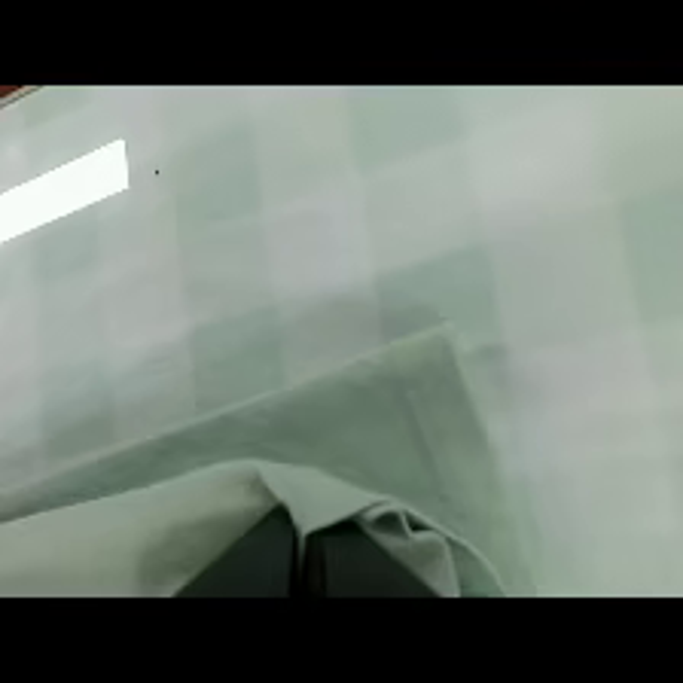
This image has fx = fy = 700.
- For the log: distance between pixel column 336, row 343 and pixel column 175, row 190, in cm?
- 10.0 cm
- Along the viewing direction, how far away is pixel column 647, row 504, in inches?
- 7.9 in
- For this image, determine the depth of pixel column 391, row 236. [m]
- 0.245 m
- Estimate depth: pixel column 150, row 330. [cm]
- 28.5 cm
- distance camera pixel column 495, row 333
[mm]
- 225 mm
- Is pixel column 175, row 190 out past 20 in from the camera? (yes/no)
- no
